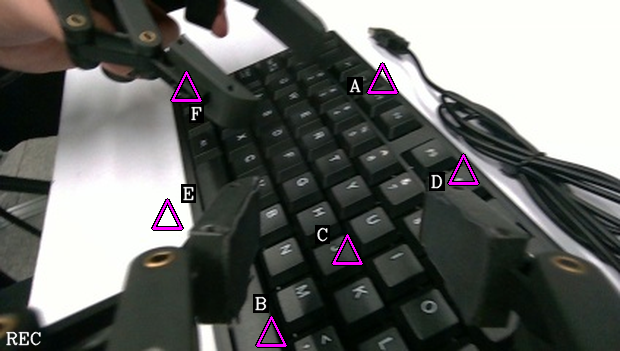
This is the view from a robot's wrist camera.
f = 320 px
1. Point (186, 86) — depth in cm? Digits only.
13.5
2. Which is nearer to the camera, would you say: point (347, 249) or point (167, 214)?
point (347, 249)
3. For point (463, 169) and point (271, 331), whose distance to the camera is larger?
point (463, 169)
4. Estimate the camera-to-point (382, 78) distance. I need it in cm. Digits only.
19.0
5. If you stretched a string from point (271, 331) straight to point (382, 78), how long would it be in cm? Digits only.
14.9
